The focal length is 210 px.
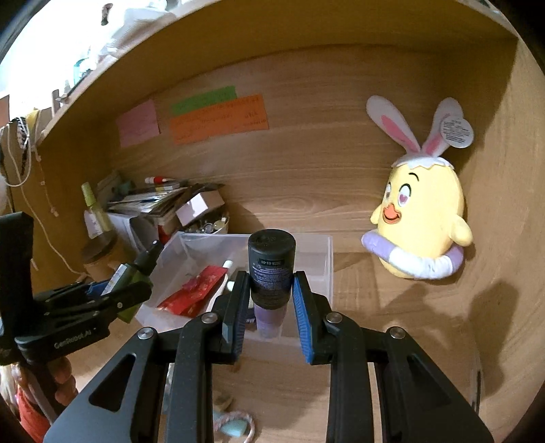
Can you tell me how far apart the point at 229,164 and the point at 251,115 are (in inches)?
4.15

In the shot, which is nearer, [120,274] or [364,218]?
[120,274]

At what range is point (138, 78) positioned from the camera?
242 mm

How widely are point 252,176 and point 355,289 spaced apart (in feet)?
0.890

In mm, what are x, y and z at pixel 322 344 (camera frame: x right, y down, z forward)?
(20, 44, 68)

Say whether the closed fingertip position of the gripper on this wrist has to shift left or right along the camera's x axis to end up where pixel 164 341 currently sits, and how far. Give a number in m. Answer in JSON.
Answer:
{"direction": "left", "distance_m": 0.043}

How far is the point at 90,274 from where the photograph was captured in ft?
0.879

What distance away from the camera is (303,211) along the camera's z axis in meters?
0.407

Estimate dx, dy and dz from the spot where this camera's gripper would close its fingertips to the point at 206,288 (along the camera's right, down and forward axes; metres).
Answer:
(-0.094, 0.057, 0.168)

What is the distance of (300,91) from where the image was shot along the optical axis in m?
0.289

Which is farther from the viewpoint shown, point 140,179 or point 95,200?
point 140,179

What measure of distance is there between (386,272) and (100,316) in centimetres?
36.3

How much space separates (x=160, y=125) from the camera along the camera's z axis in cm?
37.4

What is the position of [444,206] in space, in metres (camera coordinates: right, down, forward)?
(0.209, -0.024, 0.186)

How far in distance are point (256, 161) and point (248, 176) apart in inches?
1.37

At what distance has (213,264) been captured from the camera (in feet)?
1.205

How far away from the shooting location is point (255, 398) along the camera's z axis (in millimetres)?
171

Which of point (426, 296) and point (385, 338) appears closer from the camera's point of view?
point (385, 338)

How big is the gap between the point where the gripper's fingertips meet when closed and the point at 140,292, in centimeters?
12.5

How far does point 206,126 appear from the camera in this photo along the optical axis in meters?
0.358

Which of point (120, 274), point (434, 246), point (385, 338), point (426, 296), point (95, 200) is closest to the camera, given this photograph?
point (385, 338)

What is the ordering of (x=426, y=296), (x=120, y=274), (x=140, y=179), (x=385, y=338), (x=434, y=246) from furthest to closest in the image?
(x=140, y=179) > (x=426, y=296) > (x=434, y=246) > (x=120, y=274) > (x=385, y=338)

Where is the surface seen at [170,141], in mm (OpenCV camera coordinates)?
(-211, -182, 391)

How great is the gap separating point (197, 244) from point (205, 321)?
0.289 m

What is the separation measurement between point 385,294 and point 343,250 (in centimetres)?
12.1

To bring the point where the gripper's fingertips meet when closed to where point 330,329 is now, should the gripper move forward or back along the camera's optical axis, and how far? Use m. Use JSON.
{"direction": "back", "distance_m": 0.056}

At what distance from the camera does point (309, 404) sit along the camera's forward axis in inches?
6.16
